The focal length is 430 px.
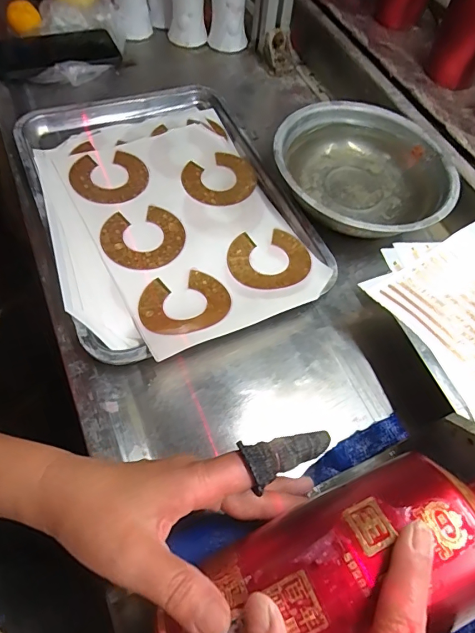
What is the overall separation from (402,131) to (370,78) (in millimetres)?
121

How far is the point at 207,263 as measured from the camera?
0.429 m

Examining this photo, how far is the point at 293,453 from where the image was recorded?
0.248 metres

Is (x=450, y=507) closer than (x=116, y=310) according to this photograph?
Yes

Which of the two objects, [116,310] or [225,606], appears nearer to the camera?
[225,606]

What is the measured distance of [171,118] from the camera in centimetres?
54.4

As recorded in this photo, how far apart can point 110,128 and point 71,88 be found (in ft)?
0.411

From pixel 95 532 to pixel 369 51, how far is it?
0.681 meters

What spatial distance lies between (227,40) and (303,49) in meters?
0.134

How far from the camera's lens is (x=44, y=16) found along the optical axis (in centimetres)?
61.6

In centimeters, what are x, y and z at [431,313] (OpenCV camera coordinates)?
(17.0, -0.3, 37.3)

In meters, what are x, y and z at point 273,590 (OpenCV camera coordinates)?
(0.017, 0.131, 0.203)

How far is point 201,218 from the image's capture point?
1.523 feet

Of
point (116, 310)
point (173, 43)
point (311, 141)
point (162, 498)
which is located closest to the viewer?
point (162, 498)

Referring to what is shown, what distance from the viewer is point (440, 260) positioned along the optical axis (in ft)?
1.299

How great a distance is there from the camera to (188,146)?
0.517 meters

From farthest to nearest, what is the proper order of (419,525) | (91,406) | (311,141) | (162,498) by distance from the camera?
(311,141), (91,406), (162,498), (419,525)

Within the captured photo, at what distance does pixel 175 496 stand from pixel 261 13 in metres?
0.673

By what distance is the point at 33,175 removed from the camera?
1.499ft

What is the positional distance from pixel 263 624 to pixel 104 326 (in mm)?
259

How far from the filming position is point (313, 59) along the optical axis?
2.241 feet

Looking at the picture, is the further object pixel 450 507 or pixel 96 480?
pixel 96 480

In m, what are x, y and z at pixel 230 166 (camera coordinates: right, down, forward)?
(-0.008, -0.180, 0.510)
